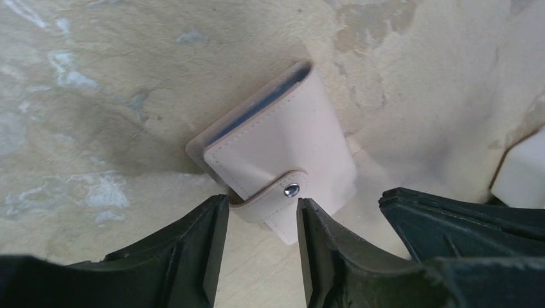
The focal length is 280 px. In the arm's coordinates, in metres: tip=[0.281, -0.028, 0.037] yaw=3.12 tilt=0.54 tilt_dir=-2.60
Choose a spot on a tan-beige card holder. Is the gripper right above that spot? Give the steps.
Tan-beige card holder: at (271, 151)
Spot straight below the gripper: (255, 190)
Gap right in the image ~ 0.009 m
Gap up in the image ~ 0.024 m
Image right, in the arm's axes = (cos(yaw), sin(yaw)) = (cos(3.12), sin(3.12)) = (-1.000, 0.022)
Image up, in the arm's axes = (-sin(yaw), cos(yaw)) = (-0.022, -1.000)
Move = gap right * image right + gap up * image up = 0.009 * (-1.000, 0.022) + 0.024 * (-0.022, -1.000) = (-0.010, -0.024) m
Goal = tip + move = (0.281, -0.028) + (-0.010, -0.024) = (0.271, -0.052) m
Length of the move = sqrt((-0.010)**2 + (-0.024)**2) = 0.026 m
Lined up (within 0.02 m)? 0.026 >= 0.02, so no
